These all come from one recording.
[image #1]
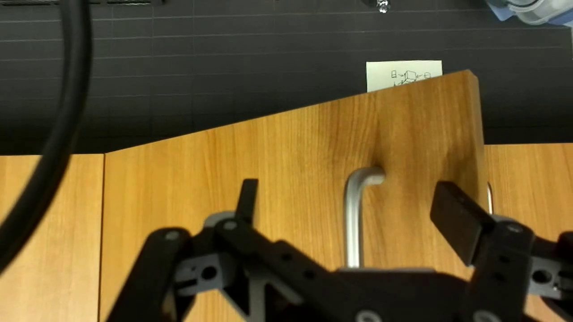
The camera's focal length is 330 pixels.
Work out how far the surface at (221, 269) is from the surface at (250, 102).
approx. 69.3 centimetres

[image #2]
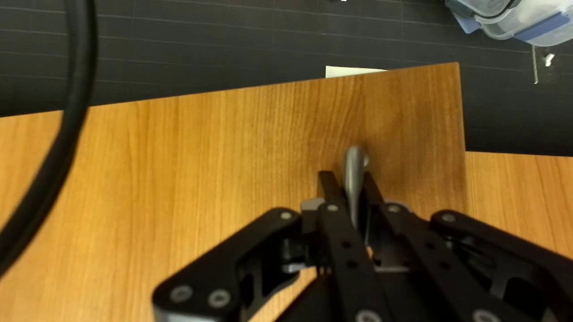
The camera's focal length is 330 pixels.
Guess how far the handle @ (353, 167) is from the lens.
approx. 15.2 centimetres

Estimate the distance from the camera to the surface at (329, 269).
approx. 9.0 centimetres

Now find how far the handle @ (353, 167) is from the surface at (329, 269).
approx. 7.0 centimetres

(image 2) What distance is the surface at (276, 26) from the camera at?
approx. 71.9 centimetres

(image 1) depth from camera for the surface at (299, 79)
approx. 78.6 centimetres

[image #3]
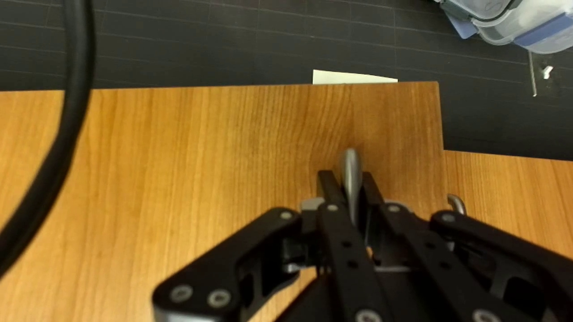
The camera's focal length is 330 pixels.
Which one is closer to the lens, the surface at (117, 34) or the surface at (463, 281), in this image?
the surface at (463, 281)

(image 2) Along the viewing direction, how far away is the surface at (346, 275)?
approx. 8.4 centimetres

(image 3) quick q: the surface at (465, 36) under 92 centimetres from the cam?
yes

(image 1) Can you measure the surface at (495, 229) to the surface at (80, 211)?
approx. 49.6 centimetres

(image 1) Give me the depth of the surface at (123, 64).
approx. 78.6 centimetres

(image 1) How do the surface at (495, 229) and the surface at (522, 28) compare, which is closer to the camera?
the surface at (495, 229)

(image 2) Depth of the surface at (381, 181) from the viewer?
approx. 16.9 centimetres

